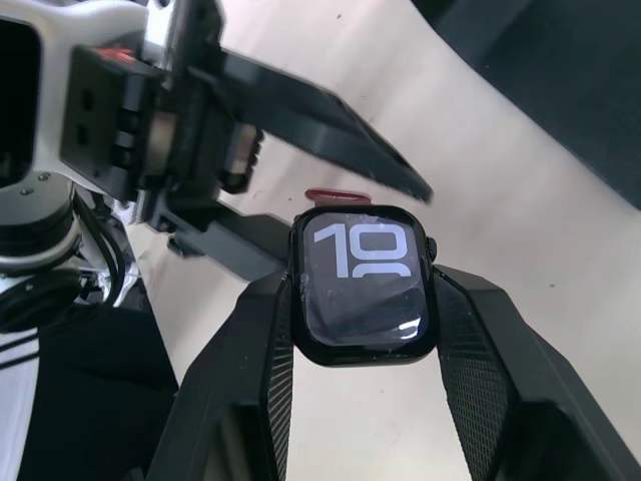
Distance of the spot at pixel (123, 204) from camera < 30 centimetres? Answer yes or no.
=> Yes
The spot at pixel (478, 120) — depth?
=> About 17.1 centimetres
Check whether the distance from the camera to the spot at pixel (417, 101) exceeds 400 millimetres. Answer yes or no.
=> No
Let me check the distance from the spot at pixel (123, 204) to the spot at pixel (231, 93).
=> About 4.9 centimetres
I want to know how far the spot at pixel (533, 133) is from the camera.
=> About 15.3 centimetres
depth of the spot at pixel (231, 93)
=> About 11.6 centimetres
